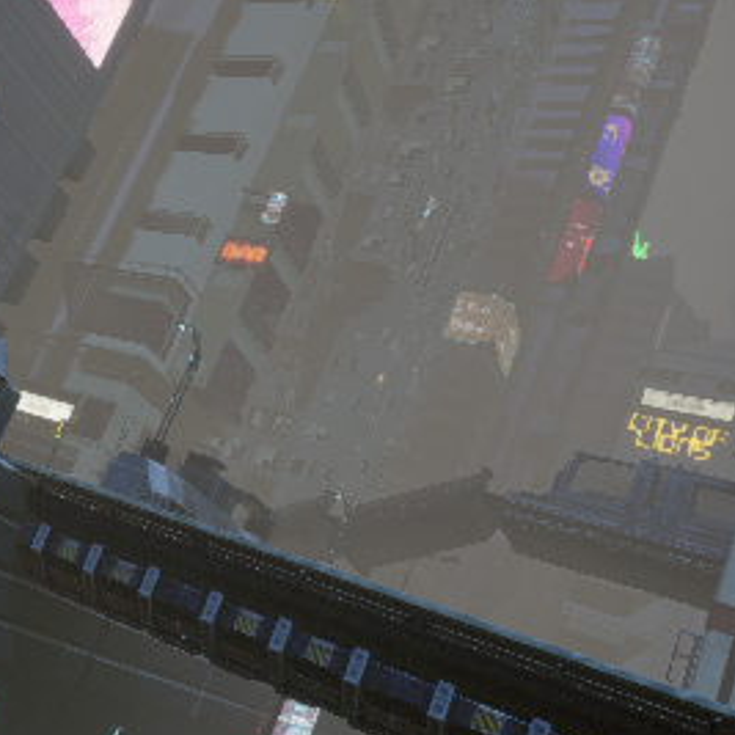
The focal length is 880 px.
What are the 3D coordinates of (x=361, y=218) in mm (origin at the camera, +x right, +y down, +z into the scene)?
(-1064, -12208, 76324)

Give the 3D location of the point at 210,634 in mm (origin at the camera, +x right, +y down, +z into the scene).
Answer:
(-2647, 4494, 14277)

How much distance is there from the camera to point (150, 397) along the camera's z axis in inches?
2127

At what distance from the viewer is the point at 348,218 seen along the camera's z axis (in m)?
76.2

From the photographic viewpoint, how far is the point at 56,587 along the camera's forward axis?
16210mm

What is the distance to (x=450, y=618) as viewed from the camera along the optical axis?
44.2 ft

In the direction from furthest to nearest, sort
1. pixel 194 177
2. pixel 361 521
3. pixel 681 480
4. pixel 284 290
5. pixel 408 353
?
1. pixel 408 353
2. pixel 284 290
3. pixel 194 177
4. pixel 361 521
5. pixel 681 480

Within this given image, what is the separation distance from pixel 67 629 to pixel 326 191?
46997 millimetres

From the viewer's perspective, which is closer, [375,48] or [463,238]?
[375,48]

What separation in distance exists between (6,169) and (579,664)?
23915 millimetres

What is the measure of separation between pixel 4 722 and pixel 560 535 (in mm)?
26575

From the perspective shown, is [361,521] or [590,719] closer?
[590,719]

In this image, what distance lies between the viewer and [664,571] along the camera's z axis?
122ft

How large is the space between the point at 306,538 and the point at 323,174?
28.6 meters

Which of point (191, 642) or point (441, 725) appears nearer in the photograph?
point (441, 725)

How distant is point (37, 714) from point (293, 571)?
25.0 feet

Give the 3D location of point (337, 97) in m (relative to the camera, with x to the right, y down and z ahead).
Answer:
(-2.51, -17.64, 60.62)

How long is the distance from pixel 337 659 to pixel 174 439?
4311 centimetres

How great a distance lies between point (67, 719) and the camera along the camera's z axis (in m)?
19.1

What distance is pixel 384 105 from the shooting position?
81.4m

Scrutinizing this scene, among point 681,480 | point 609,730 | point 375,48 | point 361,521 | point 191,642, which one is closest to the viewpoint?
point 609,730

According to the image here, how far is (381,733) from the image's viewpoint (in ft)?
44.7

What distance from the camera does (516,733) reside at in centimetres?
1248
